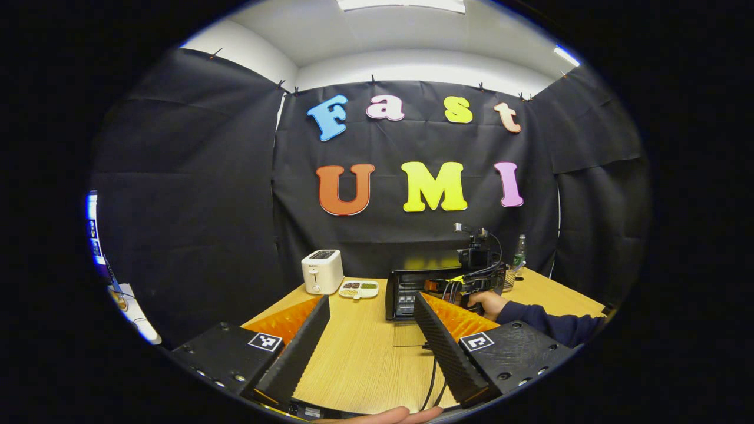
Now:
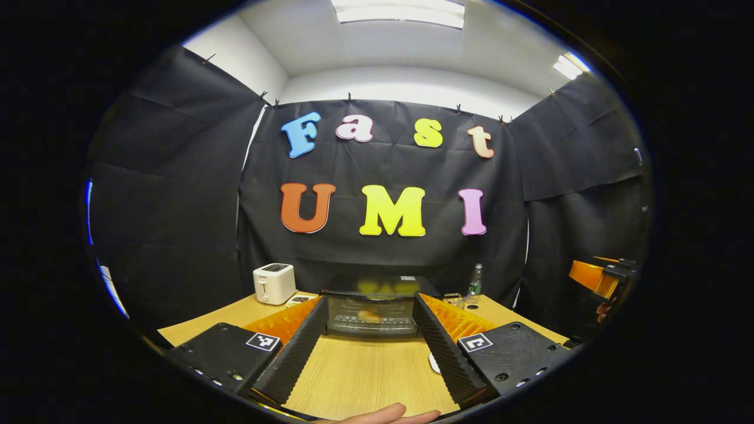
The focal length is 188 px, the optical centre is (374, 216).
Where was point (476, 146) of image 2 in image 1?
[504, 122]
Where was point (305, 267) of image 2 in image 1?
[351, 250]
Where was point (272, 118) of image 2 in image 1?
[294, 104]
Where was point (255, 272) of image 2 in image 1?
[304, 261]
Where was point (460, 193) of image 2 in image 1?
[496, 166]
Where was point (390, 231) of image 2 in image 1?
[433, 206]
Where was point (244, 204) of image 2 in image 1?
[278, 192]
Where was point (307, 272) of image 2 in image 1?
[354, 256]
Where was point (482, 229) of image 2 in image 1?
[519, 201]
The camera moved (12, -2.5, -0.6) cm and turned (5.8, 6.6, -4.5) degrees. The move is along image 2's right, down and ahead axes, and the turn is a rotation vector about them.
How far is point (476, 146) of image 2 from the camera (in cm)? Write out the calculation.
Match in image 1: (504, 122)
Lens distortion: too large to triangulate
Depth by eye ≈ 106.3 cm
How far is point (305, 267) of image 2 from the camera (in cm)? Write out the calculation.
Match in image 1: (351, 250)
Lens distortion: too large to triangulate
Depth by eye ≈ 90.7 cm
